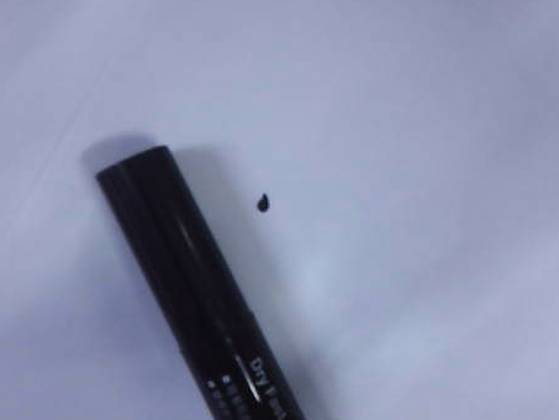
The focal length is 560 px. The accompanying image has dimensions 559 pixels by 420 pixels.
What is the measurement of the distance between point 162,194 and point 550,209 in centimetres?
8.5

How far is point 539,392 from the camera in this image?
0.422 ft

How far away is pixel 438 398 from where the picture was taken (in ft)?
0.418

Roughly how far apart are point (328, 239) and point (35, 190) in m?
0.062

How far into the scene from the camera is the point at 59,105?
11.7 cm

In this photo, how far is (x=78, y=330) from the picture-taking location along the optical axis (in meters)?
0.122

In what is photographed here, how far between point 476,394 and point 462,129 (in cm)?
6.1

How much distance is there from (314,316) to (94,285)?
4.8 centimetres

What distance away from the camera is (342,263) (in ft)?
0.405

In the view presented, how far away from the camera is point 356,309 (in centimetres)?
12.4

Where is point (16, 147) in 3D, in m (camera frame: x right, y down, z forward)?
(-0.054, -0.013, 0.118)

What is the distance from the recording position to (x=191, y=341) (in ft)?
0.357

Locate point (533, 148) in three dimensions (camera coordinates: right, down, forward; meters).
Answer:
(0.056, -0.014, 0.123)

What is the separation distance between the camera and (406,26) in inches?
4.69

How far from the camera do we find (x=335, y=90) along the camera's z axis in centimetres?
12.0

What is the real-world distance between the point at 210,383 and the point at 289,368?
0.022 m

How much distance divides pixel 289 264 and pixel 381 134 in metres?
0.035

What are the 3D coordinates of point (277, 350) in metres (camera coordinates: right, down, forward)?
(-0.001, 0.031, 0.124)
